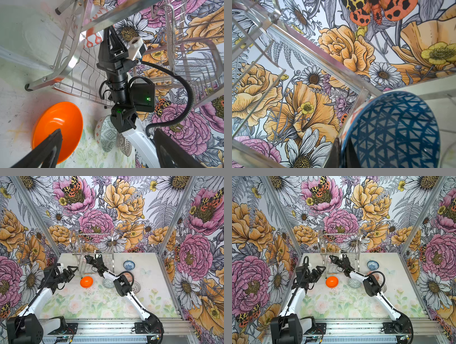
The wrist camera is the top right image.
The offset in depth of the spot at pixel (316,35) relative to the spot at pixel (394,154) is 10 inches.
In this image, the depth of the spot at pixel (346,133) is roughly 3 inches.
Between the spot at pixel (404,82) and the spot at pixel (233,29), the one more in the foreground is the spot at pixel (404,82).
The range from the camera to the spot at pixel (336,143) is 3 inches.
In camera coordinates, the spot at pixel (327,79) has a depth of 20 inches.
Between the spot at pixel (394,154) and the spot at pixel (346,133), the distance is 4 inches.
